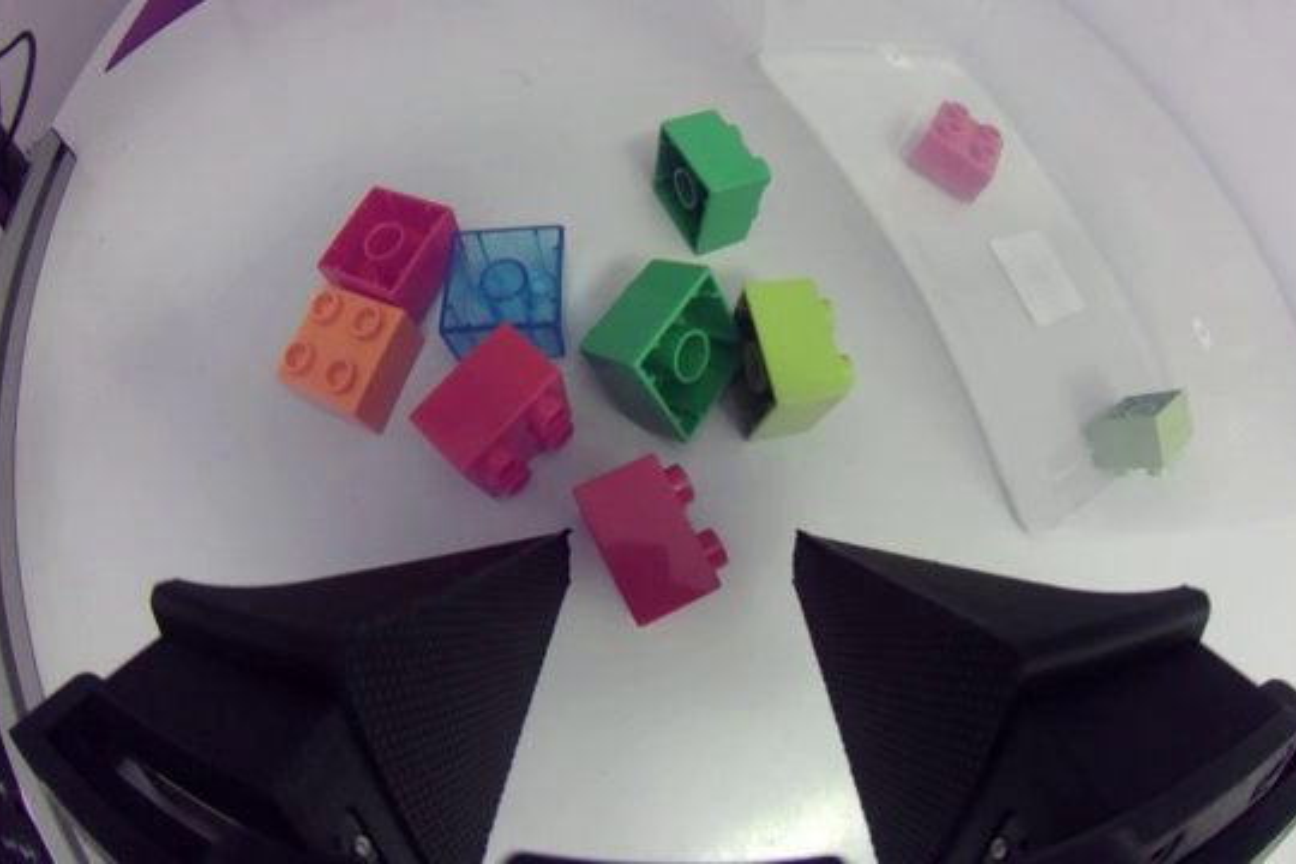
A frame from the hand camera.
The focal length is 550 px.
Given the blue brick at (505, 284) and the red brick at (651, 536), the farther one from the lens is the blue brick.
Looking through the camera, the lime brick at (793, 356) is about 12.6 centimeters away.
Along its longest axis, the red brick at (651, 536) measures 3.2 centimeters.
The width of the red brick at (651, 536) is 2.0 centimeters.
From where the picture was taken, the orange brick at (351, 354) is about 12.5 centimeters away.
